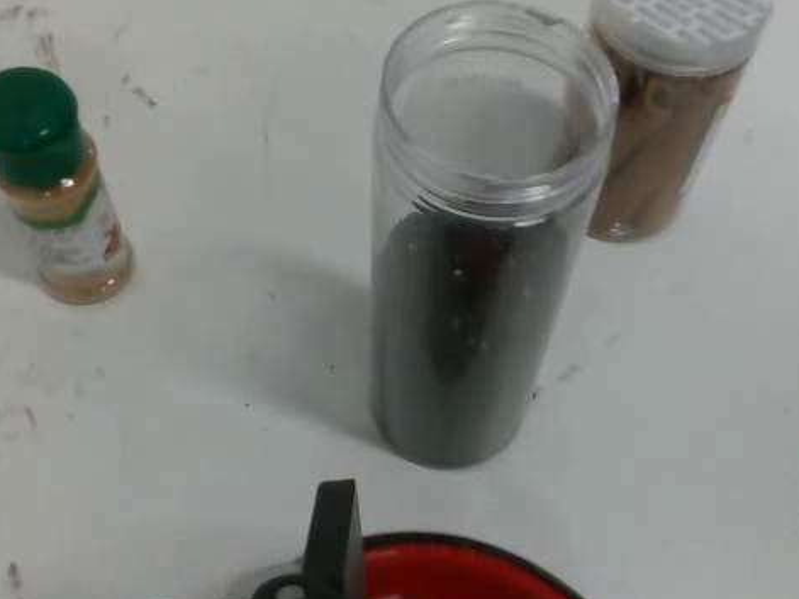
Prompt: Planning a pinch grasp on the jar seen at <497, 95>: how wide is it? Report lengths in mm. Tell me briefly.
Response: The jar seen at <497, 95>: about 58 mm.

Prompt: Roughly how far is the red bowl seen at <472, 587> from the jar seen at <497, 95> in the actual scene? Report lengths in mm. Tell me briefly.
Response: Around 153 mm, point to point.

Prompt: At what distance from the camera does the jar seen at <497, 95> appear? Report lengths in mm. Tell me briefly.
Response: It's about 275 mm away.

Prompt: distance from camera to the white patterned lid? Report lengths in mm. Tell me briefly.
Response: 360 mm.

